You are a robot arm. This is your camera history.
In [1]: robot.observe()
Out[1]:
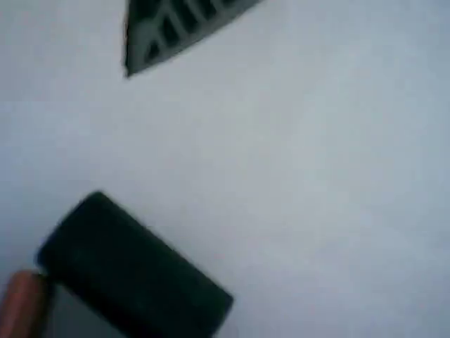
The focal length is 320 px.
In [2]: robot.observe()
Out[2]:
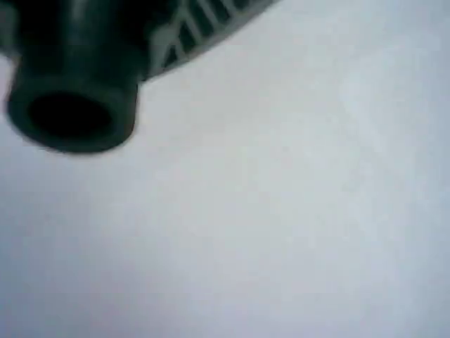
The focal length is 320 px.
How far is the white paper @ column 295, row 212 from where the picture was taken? Approximately 7.5 inches
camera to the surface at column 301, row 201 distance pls Approximately 7.4 inches
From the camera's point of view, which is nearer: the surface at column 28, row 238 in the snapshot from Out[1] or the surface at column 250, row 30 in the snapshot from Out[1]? The surface at column 250, row 30 in the snapshot from Out[1]
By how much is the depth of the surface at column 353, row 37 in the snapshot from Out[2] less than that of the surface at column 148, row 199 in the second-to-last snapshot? 1.8 inches
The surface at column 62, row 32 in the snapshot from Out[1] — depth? Approximately 6.5 inches
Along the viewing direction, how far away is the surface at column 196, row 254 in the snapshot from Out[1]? Approximately 8.0 inches
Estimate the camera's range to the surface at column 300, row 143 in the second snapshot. Approximately 6.7 inches
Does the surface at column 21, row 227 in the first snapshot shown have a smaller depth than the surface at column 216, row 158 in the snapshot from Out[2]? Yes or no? No
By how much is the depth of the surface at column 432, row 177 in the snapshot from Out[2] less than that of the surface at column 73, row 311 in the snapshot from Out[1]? 1.8 inches
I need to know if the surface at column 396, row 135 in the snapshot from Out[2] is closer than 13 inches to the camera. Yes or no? Yes
